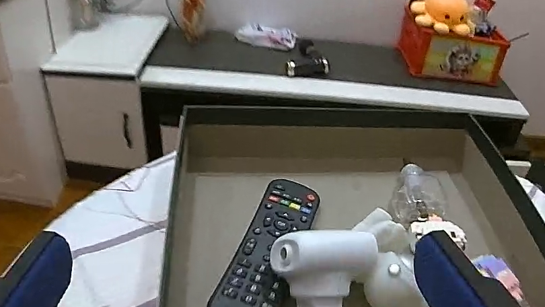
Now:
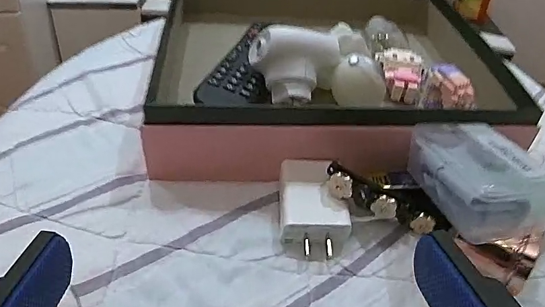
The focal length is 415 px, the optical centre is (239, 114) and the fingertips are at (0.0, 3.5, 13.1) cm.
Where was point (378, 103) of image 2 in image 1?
out of view
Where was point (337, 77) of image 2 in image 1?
[373, 287]
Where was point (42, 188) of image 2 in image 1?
out of view
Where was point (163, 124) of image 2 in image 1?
out of view
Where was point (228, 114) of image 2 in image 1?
out of view
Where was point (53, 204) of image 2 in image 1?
out of view
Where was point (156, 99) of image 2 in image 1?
out of view
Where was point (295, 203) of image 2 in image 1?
out of view
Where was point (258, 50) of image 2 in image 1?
[282, 258]
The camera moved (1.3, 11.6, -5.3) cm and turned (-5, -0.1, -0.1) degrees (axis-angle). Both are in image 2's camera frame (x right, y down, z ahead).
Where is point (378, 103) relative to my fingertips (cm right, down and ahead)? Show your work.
Match in image 1: out of view, so can't triangulate
Estimated depth ≈ 29.9 cm
Right of the camera ≈ 10.5 cm
Down from the camera ≈ -0.9 cm
Offset = (right, down, depth) - fingertips = (10.5, -0.9, 29.9) - (0.0, 3.5, 13.1) = (10.5, -4.4, 16.8) cm
Between the fingers? no
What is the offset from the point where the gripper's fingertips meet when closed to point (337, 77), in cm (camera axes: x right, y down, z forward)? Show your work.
Match in image 1: (373, 287)
Lens distortion: too large to triangulate
Estimated depth ≈ 30.0 cm
Right of the camera ≈ 7.3 cm
Down from the camera ≈ -2.8 cm
Offset = (right, down, depth) - fingertips = (7.3, -2.8, 30.0) - (0.0, 3.5, 13.1) = (7.3, -6.3, 16.9) cm
Between the fingers? no
